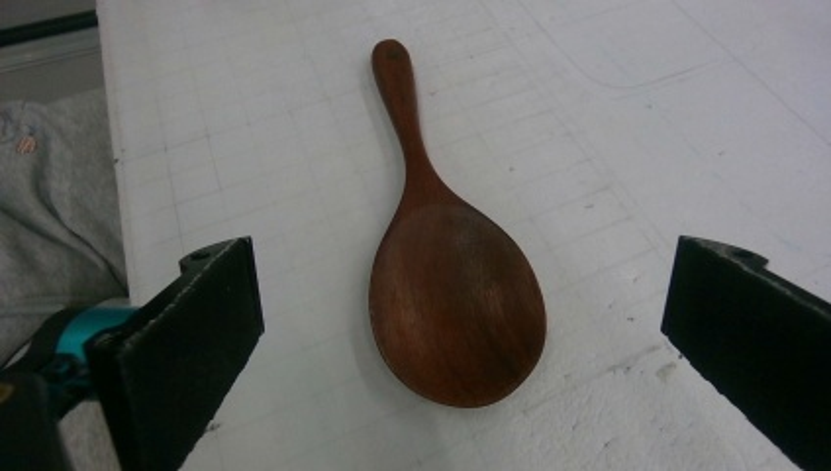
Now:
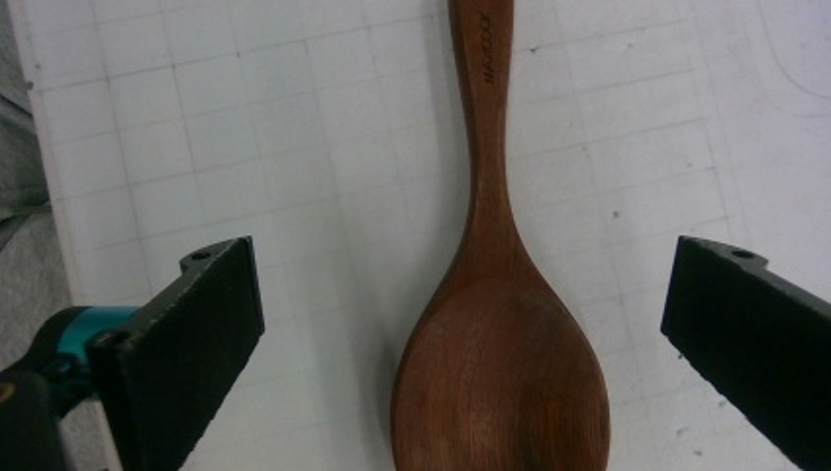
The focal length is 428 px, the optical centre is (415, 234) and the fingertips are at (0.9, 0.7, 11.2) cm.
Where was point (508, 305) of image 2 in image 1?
[442, 222]
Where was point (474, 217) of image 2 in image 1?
[407, 172]
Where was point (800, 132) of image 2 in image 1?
[617, 107]
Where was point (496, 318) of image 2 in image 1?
[436, 233]
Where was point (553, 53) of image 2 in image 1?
[446, 93]
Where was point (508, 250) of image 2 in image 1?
[434, 185]
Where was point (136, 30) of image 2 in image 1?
[185, 122]
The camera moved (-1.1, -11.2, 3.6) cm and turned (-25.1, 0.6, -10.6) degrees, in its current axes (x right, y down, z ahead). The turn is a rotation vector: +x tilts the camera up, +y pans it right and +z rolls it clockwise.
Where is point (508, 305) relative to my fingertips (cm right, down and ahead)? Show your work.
Match in image 1: (442, 222)
Lens distortion: small
Corrected for the turn = (442, 222) rotated by (25.1, -0.6, 10.6) degrees = (461, 26)
Shift in y = 26 - 305 = -279 px
Pixels from centre = 26 - 234 = -208 px
Depth = (focal length · move down - pixels from centre · move ahead) / shift = (428 · (-11.2) - (-208) · 3.6) / (-279) = (-4793.6 - (-748.8)) / (-279) = -4044.8 / (-279) = 14.5 cm
Right of the camera = (x - centre x) · depth / focal length = (508 - 415) · 14.5 / 428 = 3.2 cm
Down from the camera = (y - centre y) · depth / focal length = (305 - 234) · 14.5 / 428 = 2.4 cm
From the fingertips = (right, down, depth) - fingertips = (3.2, 2.4, 14.5) - (0.9, 0.7, 11.2) = (2.3, 1.7, 3.3) cm
Would closing now pinch that exact spot? no
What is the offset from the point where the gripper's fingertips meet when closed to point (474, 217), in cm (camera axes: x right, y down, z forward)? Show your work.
Match in image 1: (407, 172)
Lens distortion: small
Corrected for the turn = (407, 172) rotated by (25.1, -0.6, 10.6) degrees = (434, -47)
Shift in y = -47 - 217 = -264 px
Pixels from centre = -47 - 234 = -281 px
Depth = (focal length · move down - pixels from centre · move ahead) / shift = (428 · (-11.2) - (-281) · 3.6) / (-264) = (-4793.6 - (-1011.6)) / (-264) = -3782 / (-264) = 14.3 cm
Right of the camera = (x - centre x) · depth / focal length = (474 - 415) · 14.3 / 428 = 2.0 cm
Down from the camera = (y - centre y) · depth / focal length = (217 - 234) · 14.3 / 428 = -0.6 cm
From the fingertips = (right, down, depth) - fingertips = (2.0, -0.6, 14.3) - (0.9, 0.7, 11.2) = (1.1, -1.3, 3.1) cm
Would closing now pinch that exact spot? no
